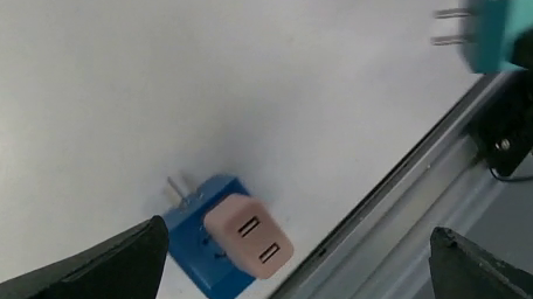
**Question:** Would pushing the pinkish-brown USB adapter to the left, as seen from the camera, move it toward the teal plug?
**Answer:** no

**Question:** If I exchange the positions of the pinkish-brown USB adapter and the teal plug, which way does the pinkish-brown USB adapter travel in this photo, left or right?
**Answer:** right

